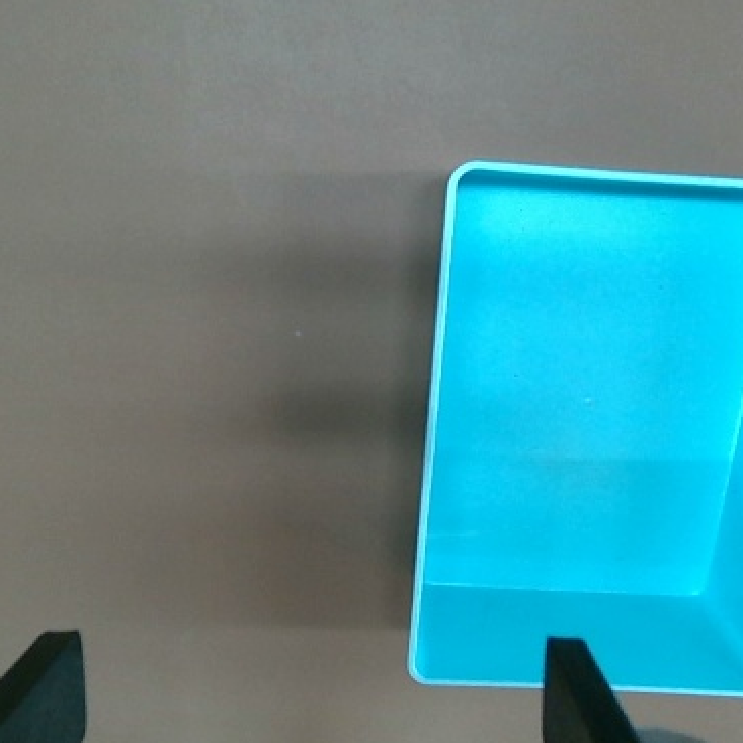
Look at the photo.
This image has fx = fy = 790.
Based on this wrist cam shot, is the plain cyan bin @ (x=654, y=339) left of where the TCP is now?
No
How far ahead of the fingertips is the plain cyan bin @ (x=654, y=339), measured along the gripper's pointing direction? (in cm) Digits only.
37.3
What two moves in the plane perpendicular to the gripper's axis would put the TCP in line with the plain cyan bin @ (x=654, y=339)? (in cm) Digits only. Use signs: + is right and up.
[20.6, 3.9]
